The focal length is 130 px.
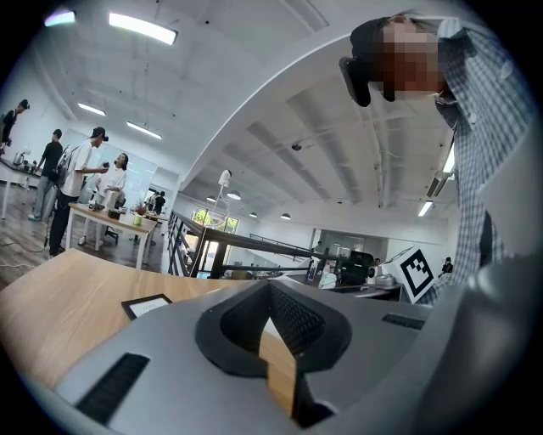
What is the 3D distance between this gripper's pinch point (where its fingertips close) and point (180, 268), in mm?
1554

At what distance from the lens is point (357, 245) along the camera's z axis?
5.127 metres

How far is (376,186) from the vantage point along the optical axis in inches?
129.24

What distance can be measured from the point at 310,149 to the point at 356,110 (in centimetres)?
170.4

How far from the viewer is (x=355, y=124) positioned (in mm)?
1895

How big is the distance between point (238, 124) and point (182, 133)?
12.609 feet

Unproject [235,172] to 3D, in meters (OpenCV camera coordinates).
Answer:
(-1.467, -1.892, 5.126)

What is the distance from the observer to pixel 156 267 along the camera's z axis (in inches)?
64.20

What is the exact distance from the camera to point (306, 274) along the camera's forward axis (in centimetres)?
144.7

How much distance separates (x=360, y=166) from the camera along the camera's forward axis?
3057 millimetres

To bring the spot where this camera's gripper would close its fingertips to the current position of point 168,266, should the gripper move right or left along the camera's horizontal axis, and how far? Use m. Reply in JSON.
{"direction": "left", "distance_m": 1.715}

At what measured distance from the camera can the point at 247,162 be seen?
432.2 cm

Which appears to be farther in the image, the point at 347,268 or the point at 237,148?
the point at 237,148

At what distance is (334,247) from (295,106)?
5608mm

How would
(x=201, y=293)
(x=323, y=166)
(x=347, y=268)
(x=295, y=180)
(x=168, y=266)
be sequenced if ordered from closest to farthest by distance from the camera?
(x=201, y=293)
(x=347, y=268)
(x=168, y=266)
(x=323, y=166)
(x=295, y=180)

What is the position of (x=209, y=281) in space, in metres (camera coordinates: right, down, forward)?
(-0.321, 0.340, 0.604)

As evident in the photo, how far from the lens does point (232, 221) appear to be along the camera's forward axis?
18.682 feet

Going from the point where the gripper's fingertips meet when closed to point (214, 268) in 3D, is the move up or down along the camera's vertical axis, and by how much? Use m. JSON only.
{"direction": "down", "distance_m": 0.292}

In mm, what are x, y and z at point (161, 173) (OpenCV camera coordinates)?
(-4010, -1629, 3757)

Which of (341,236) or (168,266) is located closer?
(168,266)

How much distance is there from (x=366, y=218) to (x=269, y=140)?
4750 mm

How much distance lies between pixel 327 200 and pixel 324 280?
5445mm

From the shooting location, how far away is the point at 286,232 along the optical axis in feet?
19.655

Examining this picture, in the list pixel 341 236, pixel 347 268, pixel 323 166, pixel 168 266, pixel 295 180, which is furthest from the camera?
pixel 341 236

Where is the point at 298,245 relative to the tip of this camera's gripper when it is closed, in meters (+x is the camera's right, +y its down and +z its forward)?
(1.245, 1.215, 5.496)

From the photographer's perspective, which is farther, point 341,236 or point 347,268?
point 341,236

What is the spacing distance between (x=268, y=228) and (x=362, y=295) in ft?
20.393
